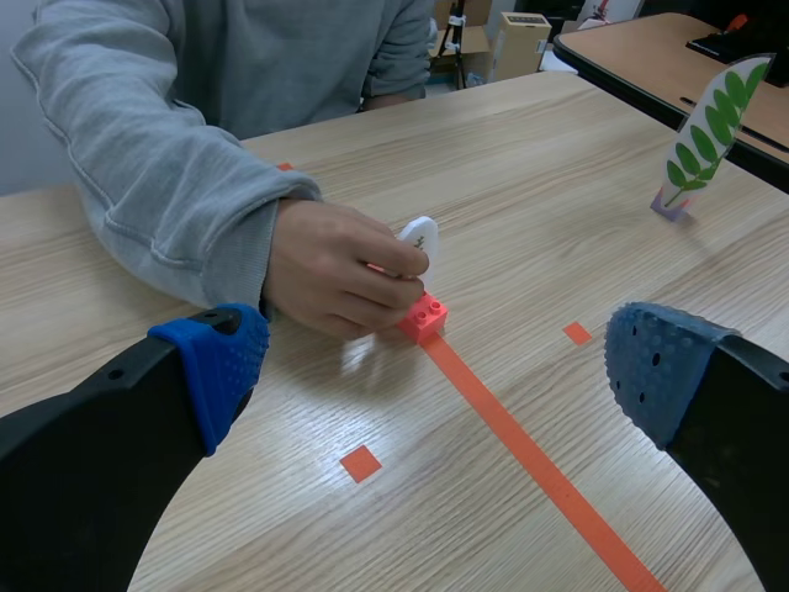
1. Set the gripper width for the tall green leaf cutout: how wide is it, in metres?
Around 0.050 m.
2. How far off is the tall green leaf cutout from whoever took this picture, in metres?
Around 0.471 m.
